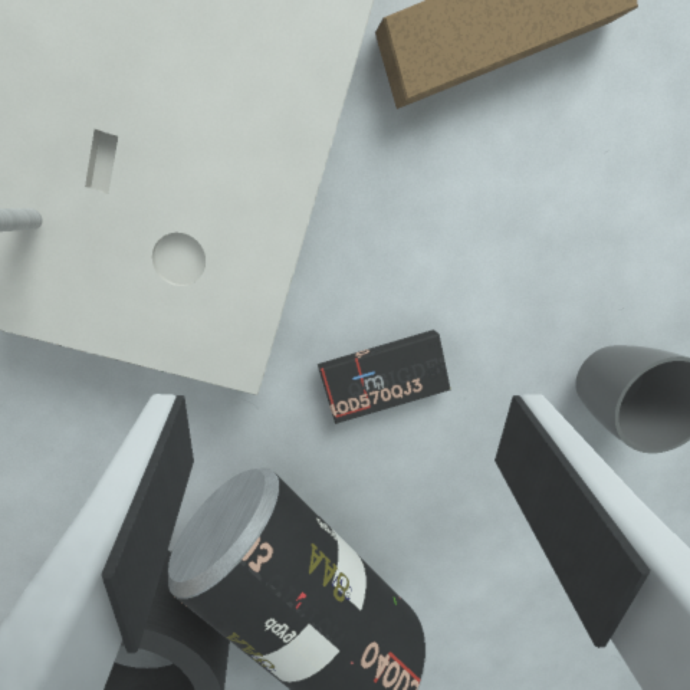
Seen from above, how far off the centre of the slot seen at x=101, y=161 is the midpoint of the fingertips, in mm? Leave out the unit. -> 96
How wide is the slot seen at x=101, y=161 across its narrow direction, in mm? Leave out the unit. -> 8
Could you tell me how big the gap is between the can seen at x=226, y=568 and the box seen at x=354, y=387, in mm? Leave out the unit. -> 37
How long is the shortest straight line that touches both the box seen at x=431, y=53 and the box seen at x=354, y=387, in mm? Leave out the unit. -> 99
